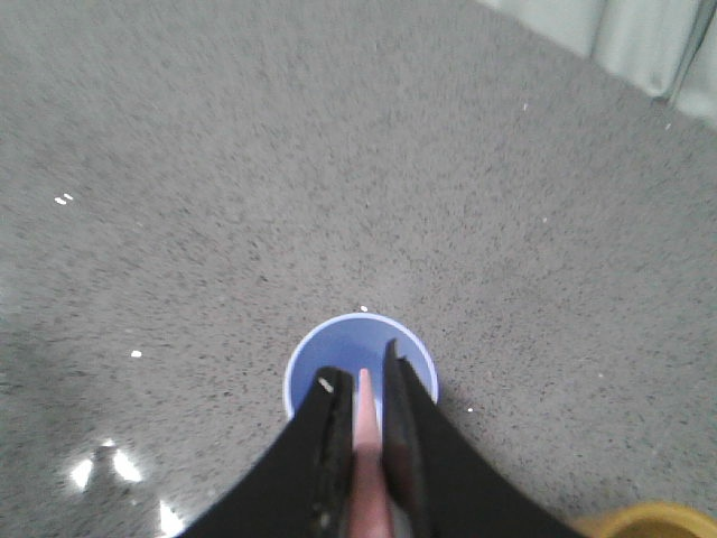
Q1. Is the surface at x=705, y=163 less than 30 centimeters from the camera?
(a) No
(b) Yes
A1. a

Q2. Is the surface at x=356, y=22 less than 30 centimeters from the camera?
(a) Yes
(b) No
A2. b

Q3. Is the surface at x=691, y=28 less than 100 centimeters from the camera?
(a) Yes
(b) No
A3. a

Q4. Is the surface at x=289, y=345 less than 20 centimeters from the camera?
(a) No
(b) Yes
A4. a

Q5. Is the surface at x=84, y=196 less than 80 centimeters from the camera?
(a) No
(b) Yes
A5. b

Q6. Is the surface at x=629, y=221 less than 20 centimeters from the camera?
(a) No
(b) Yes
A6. a

